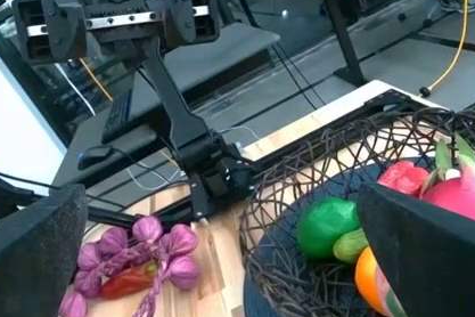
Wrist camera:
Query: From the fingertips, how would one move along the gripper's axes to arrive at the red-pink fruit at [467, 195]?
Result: 235 mm right, then 111 mm down, then 191 mm forward.
